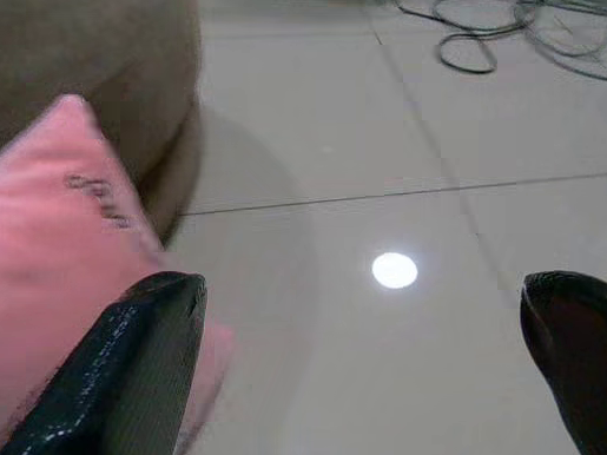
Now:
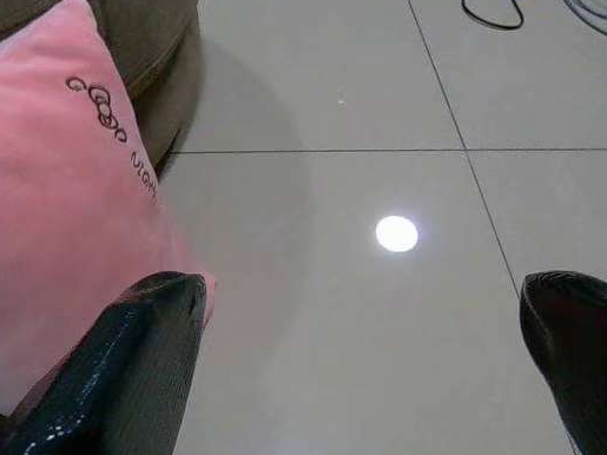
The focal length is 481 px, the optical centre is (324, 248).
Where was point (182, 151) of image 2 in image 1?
[189, 213]
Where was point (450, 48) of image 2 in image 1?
[431, 96]
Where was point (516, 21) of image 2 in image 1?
[490, 66]
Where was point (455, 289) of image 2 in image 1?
[461, 321]
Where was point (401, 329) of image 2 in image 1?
[413, 364]
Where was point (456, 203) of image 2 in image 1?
[453, 239]
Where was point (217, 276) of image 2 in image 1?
[231, 331]
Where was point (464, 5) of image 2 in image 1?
[440, 55]
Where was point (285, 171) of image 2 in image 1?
[288, 224]
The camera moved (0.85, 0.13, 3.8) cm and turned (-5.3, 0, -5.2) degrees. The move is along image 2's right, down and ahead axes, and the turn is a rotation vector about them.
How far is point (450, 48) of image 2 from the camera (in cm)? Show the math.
Same point in image 1: (431, 96)
Lens distortion: small
With the camera's turn undone = (431, 96) rotated by (5.3, 0, 5.2) degrees = (450, 56)
Shift in y = 56 - 48 = 8 px, too small to triangulate
Depth ~ 97.5 cm
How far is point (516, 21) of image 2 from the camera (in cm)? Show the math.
Same point in image 1: (490, 66)
Lens distortion: small
With the camera's turn undone = (490, 66) rotated by (5.3, 0, 5.2) degrees = (515, 30)
Shift in y = 30 - 21 = 9 px, too small to triangulate
Depth ~ 105.1 cm
